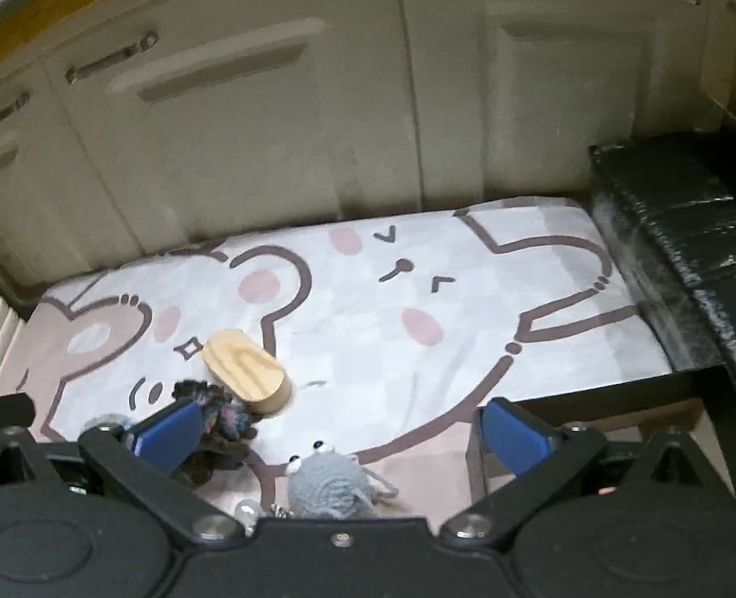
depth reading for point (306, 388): 13.8 inches.
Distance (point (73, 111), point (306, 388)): 14.4 inches.
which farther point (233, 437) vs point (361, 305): Point (361, 305).
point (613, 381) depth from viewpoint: 12.3 inches.
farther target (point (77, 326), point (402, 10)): Point (77, 326).
